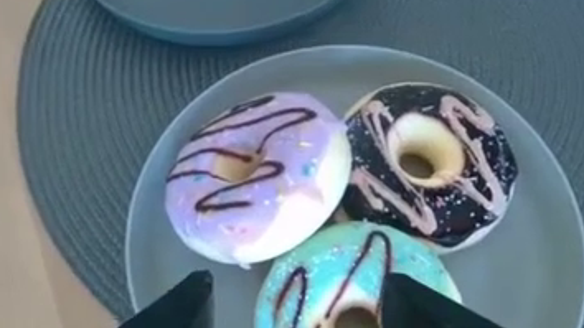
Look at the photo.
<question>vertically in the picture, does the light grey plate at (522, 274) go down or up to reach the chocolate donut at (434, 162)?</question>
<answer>up</answer>
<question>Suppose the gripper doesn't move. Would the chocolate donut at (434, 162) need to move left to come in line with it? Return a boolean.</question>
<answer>True</answer>
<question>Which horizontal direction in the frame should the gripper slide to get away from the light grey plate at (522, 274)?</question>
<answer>left</answer>
